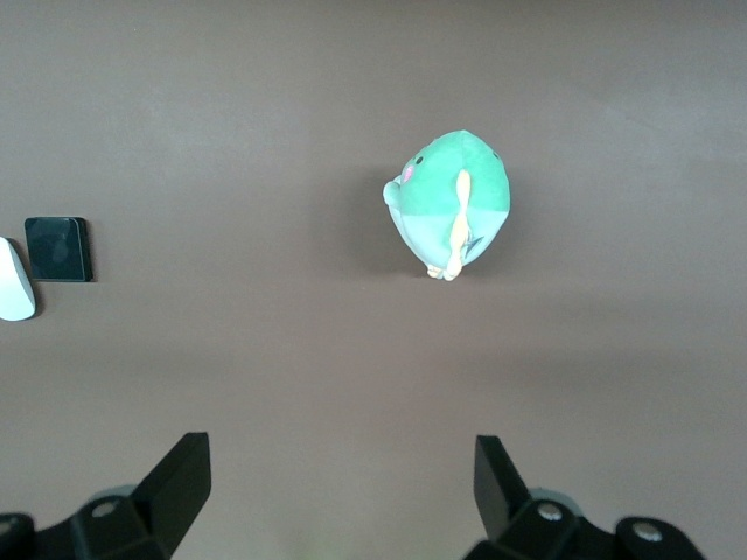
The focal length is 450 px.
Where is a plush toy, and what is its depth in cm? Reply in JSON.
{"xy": [447, 201], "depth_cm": 39.3}
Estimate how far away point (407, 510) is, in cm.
65.3
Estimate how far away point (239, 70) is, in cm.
54.5
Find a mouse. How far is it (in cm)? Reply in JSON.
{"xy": [16, 294], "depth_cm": 59.6}
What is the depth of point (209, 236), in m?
0.587
